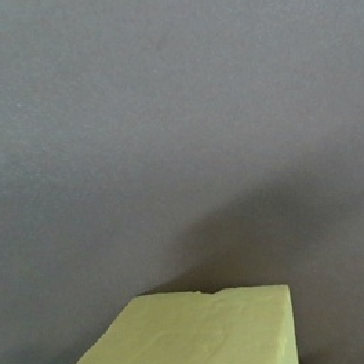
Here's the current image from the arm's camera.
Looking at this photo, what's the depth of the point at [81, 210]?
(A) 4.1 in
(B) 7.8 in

(B)

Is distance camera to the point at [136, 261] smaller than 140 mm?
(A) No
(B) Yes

(A)

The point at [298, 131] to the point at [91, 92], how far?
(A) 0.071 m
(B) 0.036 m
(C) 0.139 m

(A)

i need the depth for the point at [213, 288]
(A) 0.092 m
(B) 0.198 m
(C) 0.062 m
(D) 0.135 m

(B)

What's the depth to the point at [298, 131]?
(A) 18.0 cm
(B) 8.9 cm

(A)

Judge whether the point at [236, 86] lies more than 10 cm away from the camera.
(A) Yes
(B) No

(A)

